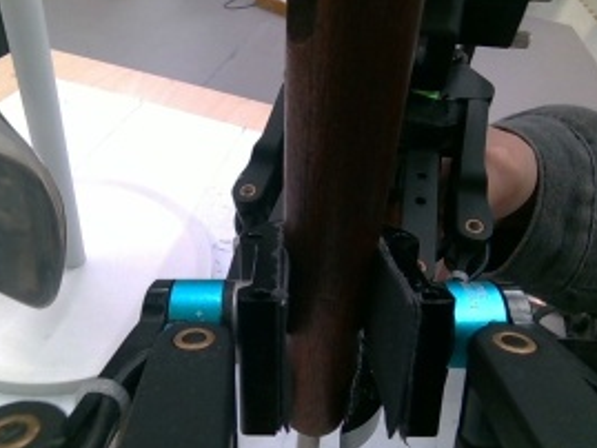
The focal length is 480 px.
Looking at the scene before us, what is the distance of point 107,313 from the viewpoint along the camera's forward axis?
322 millimetres

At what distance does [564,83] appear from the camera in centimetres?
223.6

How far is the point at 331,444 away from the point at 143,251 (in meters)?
0.197

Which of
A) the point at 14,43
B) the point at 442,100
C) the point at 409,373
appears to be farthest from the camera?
the point at 14,43

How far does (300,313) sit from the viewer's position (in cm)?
9.3

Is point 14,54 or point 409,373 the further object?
point 14,54

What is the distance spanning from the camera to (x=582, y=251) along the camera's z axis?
0.255 metres

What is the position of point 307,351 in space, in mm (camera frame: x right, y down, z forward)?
(2, 26, 97)

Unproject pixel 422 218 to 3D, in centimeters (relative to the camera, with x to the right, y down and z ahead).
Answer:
(3.7, -0.2, 14.7)

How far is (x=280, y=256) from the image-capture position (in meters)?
0.085

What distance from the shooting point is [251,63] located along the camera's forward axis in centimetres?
195.6

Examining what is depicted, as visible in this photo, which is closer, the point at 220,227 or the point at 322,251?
the point at 322,251

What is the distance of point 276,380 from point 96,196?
1.212 feet

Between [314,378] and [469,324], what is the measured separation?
0.036 m

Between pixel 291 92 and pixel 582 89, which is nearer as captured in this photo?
pixel 291 92

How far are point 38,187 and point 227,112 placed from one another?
14.52 inches

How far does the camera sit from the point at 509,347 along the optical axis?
70 mm

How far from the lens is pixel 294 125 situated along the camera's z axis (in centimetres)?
7.7

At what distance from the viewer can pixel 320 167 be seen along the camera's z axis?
7.7cm

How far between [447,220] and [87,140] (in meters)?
0.423

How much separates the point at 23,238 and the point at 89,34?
1937 mm

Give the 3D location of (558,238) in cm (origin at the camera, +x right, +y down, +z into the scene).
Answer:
(13.1, 0.7, 24.8)

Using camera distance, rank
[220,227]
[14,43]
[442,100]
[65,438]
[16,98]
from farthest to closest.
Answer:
[16,98], [220,227], [14,43], [442,100], [65,438]
